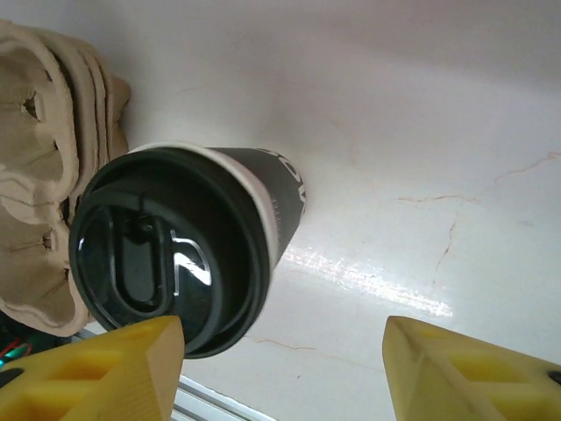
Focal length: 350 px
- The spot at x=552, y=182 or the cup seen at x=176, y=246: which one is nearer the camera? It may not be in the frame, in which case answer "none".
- the cup seen at x=176, y=246
